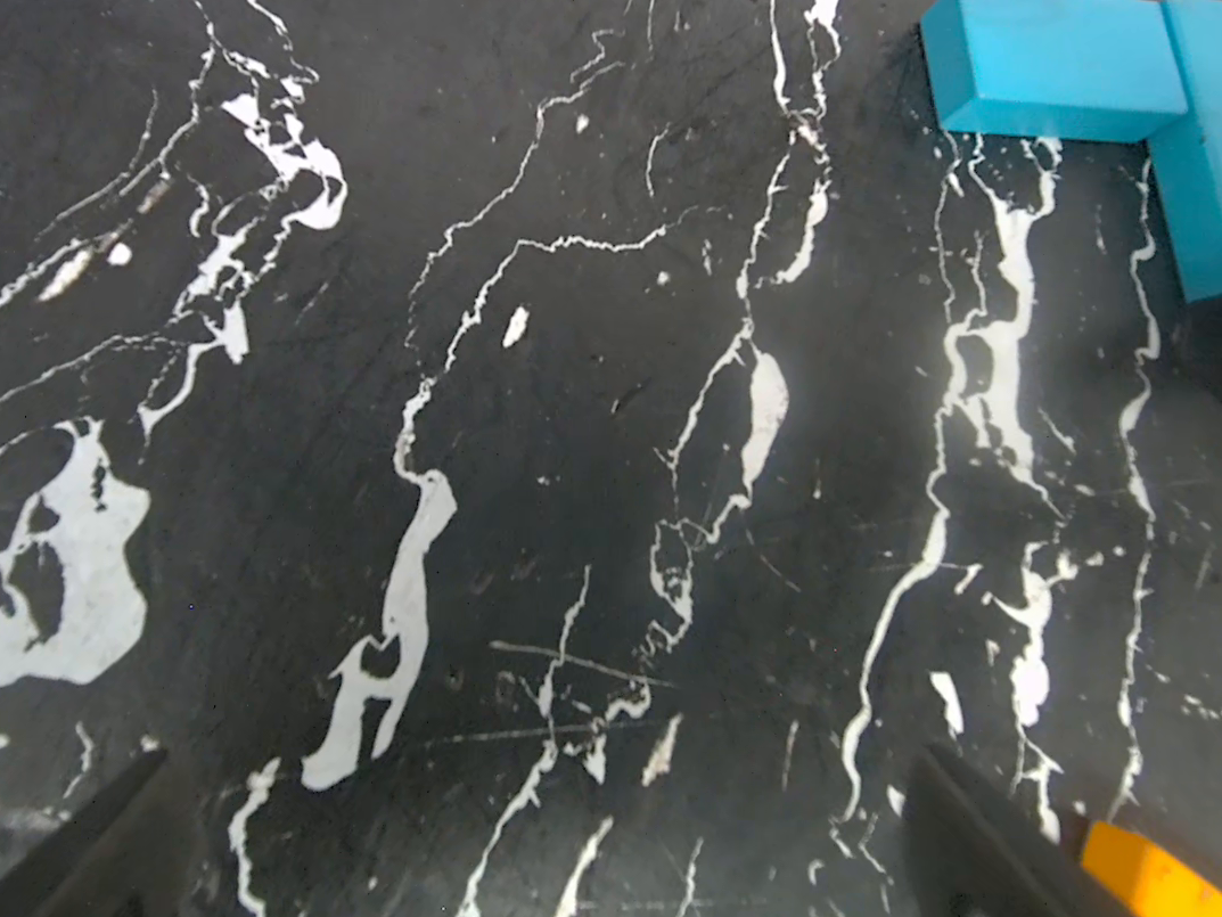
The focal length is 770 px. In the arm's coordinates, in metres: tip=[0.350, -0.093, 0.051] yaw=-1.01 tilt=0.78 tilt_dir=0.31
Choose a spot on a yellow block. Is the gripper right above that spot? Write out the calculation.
Yellow block: at (1177, 893)
Where the gripper would land: (494, 729)
Offset right in the picture: about 0.122 m
Offset up in the picture: about -0.028 m
Picture right, in the arm's axes = (cos(yaw), sin(yaw)) = (cos(-1.01), sin(-1.01)) = (0.532, -0.847)
Picture up, in the arm's axes = (-sin(yaw), cos(yaw)) = (0.847, 0.532)
Move = offset right * picture right + offset up * picture up = 0.122 * (0.532, -0.847) + (-0.028) * (0.847, 0.532) = (0.041, -0.118) m
Goal = tip + move = (0.350, -0.093) + (0.041, -0.118) = (0.391, -0.211) m
Distance to move = sqrt(0.041^2 + (-0.118)^2) = 0.125 m
Lined up (within 0.02 m)? 0.125 >= 0.02, so no
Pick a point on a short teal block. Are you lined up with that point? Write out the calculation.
Short teal block: at (1047, 63)
Where the gripper would land: (494, 729)
Offset right in the picture: about 0.126 m
Offset up in the picture: about 0.132 m
Picture right, in the arm's axes = (cos(yaw), sin(yaw)) = (cos(-1.01), sin(-1.01)) = (0.532, -0.847)
Picture up, in the arm's axes = (-sin(yaw), cos(yaw)) = (0.847, 0.532)
Move = offset right * picture right + offset up * picture up = 0.126 * (0.532, -0.847) + 0.132 * (0.847, 0.532) = (0.179, -0.036) m
Goal = tip + move = (0.350, -0.093) + (0.179, -0.036) = (0.529, -0.129) m
Distance to move = sqrt(0.179^2 + (-0.036)^2) = 0.183 m
Lined up (within 0.02 m)? 0.183 >= 0.02, so no
